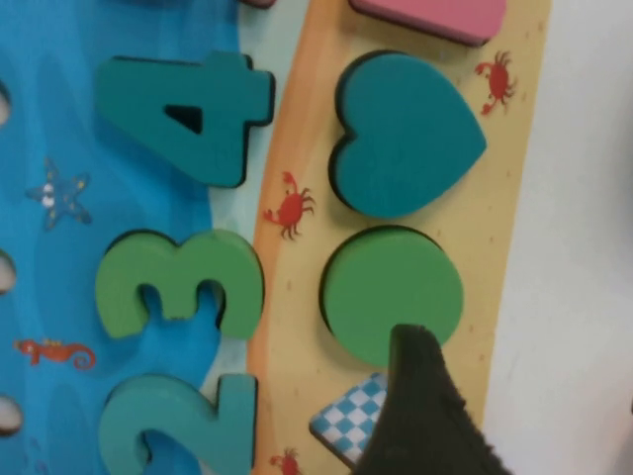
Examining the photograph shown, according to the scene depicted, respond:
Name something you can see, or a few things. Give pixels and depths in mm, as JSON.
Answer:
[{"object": "teal heart", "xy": [405, 133], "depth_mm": 132}, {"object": "green disc", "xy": [390, 293], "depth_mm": 141}]

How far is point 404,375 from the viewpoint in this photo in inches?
3.57

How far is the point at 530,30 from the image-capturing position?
0.449ft

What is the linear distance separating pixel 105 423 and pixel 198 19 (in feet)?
0.317

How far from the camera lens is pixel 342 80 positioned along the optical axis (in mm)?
132

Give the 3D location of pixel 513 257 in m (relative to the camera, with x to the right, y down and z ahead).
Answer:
(0.049, 0.004, 0.151)

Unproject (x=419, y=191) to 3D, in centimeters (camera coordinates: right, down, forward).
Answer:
(2.3, -1.2, 13.5)

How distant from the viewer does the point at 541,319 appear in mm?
156

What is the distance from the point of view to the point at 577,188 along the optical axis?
0.487 ft

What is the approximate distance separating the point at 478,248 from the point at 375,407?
49 mm

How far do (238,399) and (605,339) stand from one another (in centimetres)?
9.6

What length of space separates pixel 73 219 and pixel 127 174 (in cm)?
1.6

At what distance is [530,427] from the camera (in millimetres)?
165

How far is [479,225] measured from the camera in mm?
146

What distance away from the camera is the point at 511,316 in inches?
6.12
